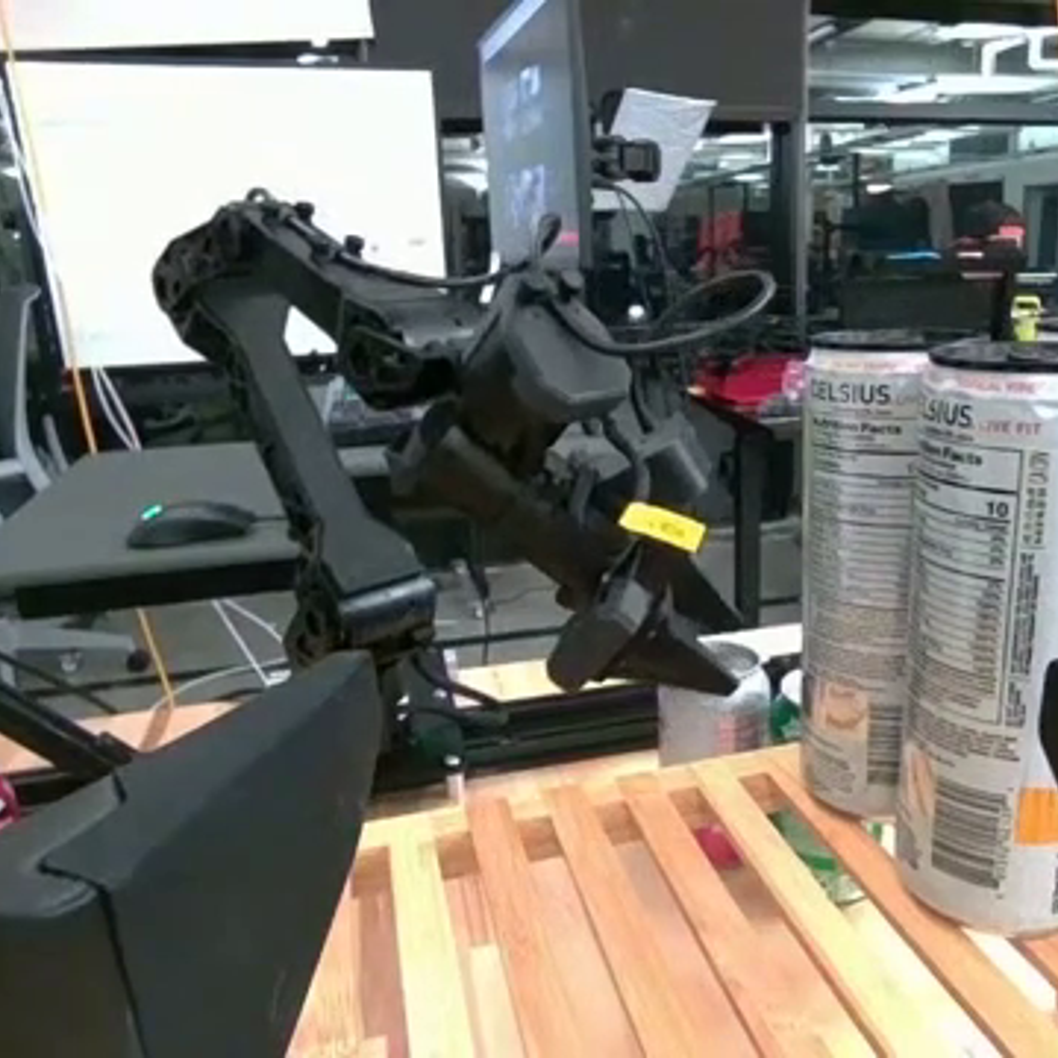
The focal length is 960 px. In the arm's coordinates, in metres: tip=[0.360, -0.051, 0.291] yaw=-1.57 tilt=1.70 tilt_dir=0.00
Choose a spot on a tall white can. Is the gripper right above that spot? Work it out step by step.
Tall white can: at (865, 362)
Spot straight below the gripper: below the image
Error right in the image ≈ 0.054 m
Error up in the image ≈ 0.180 m
Image right, in the arm's axes = (cos(yaw), sin(yaw)) = (cos(-1.57), sin(-1.57)) = (0.001, -1.000)
Image up, in the arm's axes = (-sin(yaw), cos(yaw)) = (1.000, 0.001)
Move = error right × image right + error up × image up = 0.054 × (0.001, -1.000) + 0.180 × (1.000, 0.001) = (0.180, -0.054) m
Target = tip + move = (0.360, -0.051) + (0.180, -0.054) = (0.540, -0.105) m
Length of the move = √(0.180² + (-0.054)²) = 0.188 m
Lined up (within 0.02 m)? 0.188 ≥ 0.02, so no
